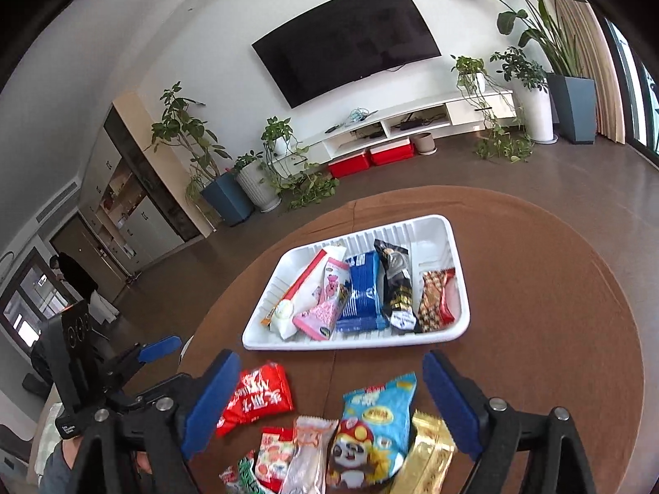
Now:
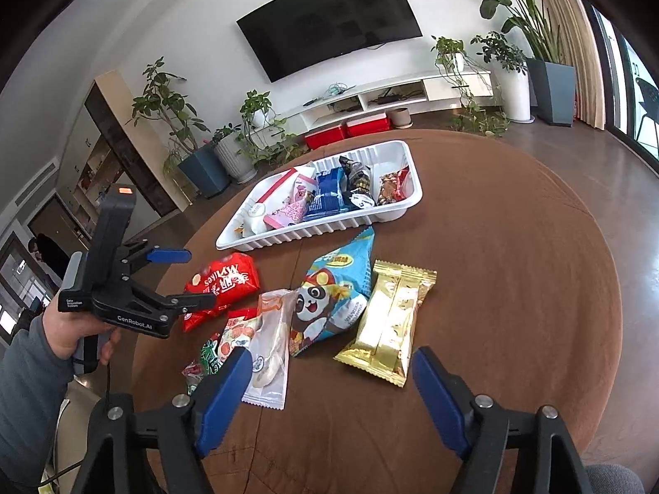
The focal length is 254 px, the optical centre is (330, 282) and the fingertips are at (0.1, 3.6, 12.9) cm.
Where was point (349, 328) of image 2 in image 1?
[385, 481]
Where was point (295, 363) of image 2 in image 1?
out of view
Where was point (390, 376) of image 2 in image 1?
out of view
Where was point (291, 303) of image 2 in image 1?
[327, 440]
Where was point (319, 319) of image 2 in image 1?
[356, 471]
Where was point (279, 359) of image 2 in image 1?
[316, 491]
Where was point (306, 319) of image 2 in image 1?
[344, 465]
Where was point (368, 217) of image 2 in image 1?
[410, 346]
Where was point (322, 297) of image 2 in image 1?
[360, 452]
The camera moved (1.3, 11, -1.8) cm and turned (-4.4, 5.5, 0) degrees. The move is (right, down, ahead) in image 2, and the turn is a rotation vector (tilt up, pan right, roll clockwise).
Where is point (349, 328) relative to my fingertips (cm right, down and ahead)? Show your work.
Same point in image 1: (385, 481)
Lens distortion: too large to triangulate
Depth: about 19.1 cm
Right of the camera = (x - centre x) * depth / focal length = (349 - 330) * 19.1 / 254 = 1.4 cm
Down from the camera = (y - centre y) * depth / focal length = (328 - 282) * 19.1 / 254 = 3.5 cm
From the fingertips = (right, down, depth) - fingertips = (1.4, 3.5, 19.1) - (0.1, 3.6, 12.9) = (1.3, -0.1, 6.2) cm
Would closing now pinch that exact spot? no
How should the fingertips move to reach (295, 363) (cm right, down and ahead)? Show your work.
Same point in image 1: out of view, so can't triangulate
Depth: about 20.3 cm
Right of the camera: about -2.9 cm
Down from the camera: about 6.8 cm
From the fingertips = (right, down, depth) - fingertips = (-2.9, 6.8, 20.3) - (0.1, 3.6, 12.9) = (-3.0, 3.2, 7.4) cm
Would closing now pinch that exact spot? no
